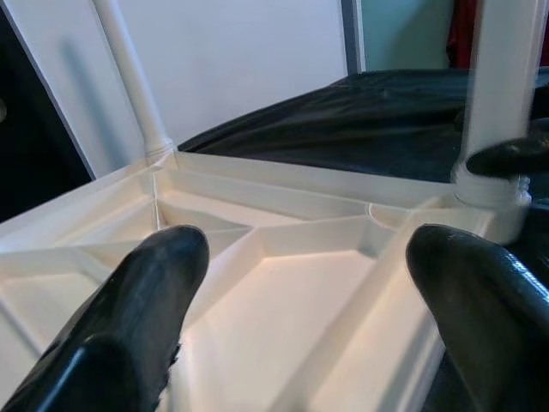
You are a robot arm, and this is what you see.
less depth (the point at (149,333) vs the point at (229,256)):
The point at (149,333)
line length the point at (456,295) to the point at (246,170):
31 centimetres
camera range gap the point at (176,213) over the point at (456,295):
29 centimetres
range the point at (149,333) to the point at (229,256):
16 centimetres
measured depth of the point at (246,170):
38 centimetres
